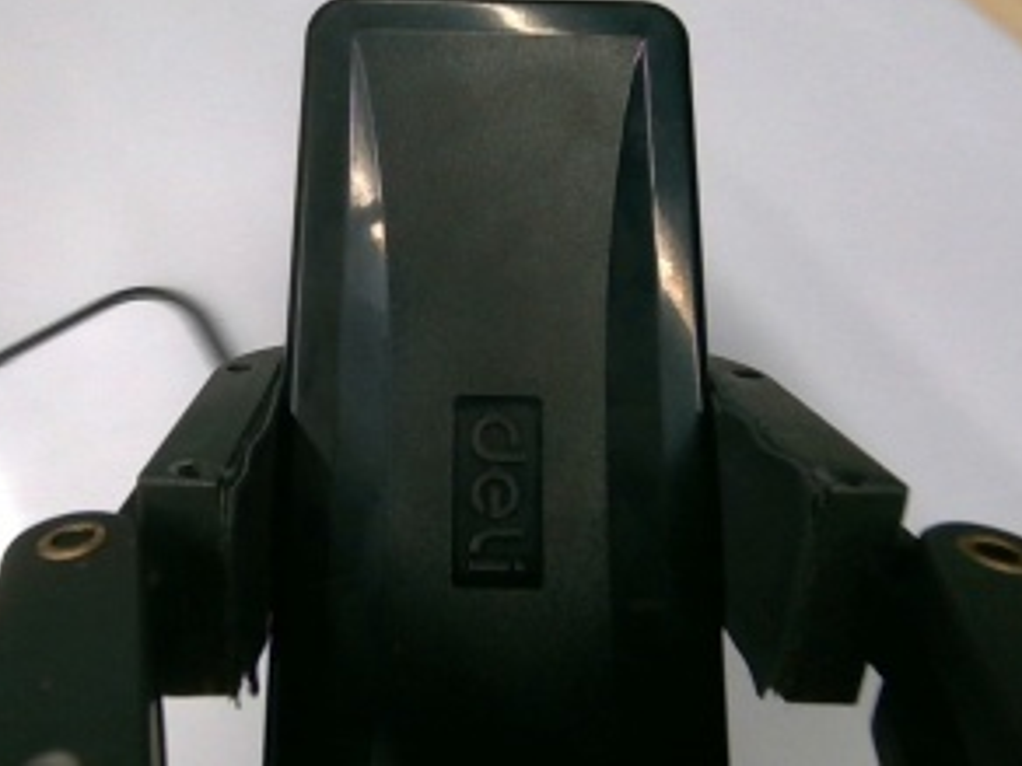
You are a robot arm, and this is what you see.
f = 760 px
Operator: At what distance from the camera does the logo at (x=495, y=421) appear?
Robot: 8 centimeters
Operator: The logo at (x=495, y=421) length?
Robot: 2 centimeters
